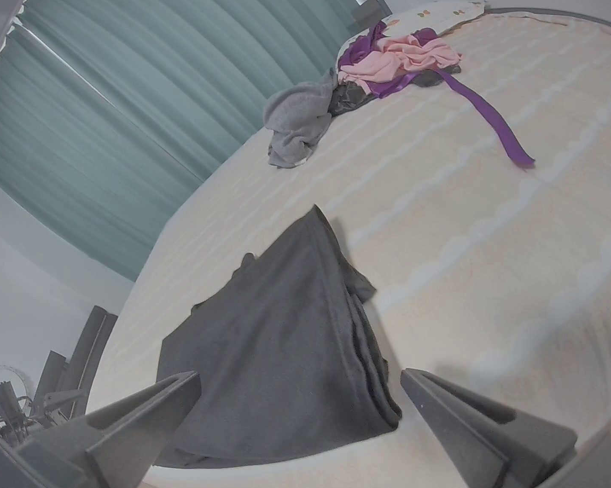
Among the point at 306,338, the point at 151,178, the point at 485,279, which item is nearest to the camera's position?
the point at 485,279

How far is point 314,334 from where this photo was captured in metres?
0.149

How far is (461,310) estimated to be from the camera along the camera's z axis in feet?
0.377

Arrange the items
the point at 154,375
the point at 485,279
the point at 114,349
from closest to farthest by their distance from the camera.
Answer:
1. the point at 485,279
2. the point at 154,375
3. the point at 114,349

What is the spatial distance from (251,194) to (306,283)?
1.175 feet

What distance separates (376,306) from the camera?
154 millimetres

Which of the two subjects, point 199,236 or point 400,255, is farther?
point 199,236

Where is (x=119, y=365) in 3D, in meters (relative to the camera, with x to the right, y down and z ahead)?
(-0.536, 0.338, 0.452)

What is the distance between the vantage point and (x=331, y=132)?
1.426 feet

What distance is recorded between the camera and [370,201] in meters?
0.229

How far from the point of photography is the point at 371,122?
0.352 meters

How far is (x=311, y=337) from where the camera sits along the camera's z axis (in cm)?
15.0

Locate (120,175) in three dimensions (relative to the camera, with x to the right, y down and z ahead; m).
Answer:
(-1.529, -0.612, 1.470)

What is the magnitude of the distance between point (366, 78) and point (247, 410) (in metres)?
0.578

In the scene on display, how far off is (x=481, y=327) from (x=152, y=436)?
0.163 metres

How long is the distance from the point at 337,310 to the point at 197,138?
1756 millimetres

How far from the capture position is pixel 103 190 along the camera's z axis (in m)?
1.495

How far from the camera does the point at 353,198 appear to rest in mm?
252

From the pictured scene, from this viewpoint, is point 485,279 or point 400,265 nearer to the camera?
point 485,279

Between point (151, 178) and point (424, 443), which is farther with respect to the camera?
point (151, 178)

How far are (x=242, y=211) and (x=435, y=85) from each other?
0.436 m

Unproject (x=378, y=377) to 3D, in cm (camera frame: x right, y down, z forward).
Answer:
(4.4, 7.8, 11.3)

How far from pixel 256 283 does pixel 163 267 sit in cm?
63.3
